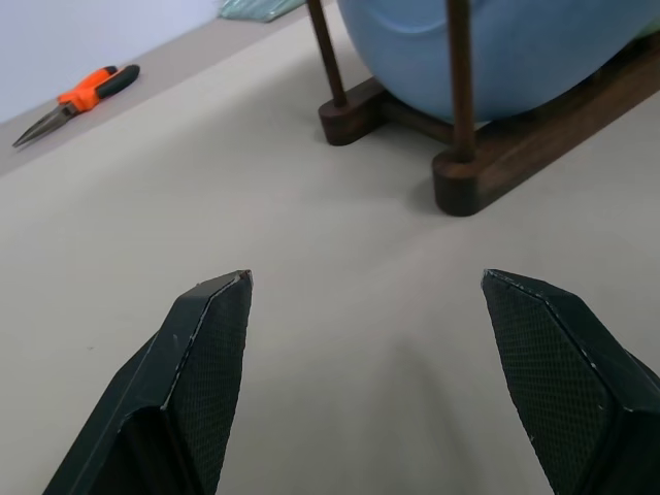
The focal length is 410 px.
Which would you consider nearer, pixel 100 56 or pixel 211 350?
pixel 211 350

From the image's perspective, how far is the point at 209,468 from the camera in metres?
0.070

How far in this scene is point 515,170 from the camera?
173 millimetres

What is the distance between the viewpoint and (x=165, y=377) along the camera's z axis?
0.062m

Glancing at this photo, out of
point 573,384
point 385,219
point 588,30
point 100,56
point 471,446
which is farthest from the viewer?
point 100,56

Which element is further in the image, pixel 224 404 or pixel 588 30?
pixel 588 30

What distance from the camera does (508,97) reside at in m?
0.161

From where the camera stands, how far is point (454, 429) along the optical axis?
0.105m

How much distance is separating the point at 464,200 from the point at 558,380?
0.107m

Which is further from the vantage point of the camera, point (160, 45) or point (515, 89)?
point (160, 45)

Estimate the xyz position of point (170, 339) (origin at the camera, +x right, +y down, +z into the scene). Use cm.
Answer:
(-2.7, 1.5, 6.8)

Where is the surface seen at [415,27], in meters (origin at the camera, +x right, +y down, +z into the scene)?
(0.034, -0.090, 0.165)

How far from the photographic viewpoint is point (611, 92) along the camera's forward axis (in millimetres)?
186

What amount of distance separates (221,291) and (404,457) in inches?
2.53

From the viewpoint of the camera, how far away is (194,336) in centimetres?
6.8

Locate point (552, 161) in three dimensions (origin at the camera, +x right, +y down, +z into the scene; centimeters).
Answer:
(9.8, -3.9, 18.2)

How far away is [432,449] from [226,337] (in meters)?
0.061

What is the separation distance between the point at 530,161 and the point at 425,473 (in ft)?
0.443

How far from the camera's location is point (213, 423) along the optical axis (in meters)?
0.072

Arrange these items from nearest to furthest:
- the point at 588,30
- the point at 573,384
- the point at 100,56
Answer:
the point at 573,384
the point at 588,30
the point at 100,56

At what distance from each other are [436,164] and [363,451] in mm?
114

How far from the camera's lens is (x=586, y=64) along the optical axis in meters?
0.150
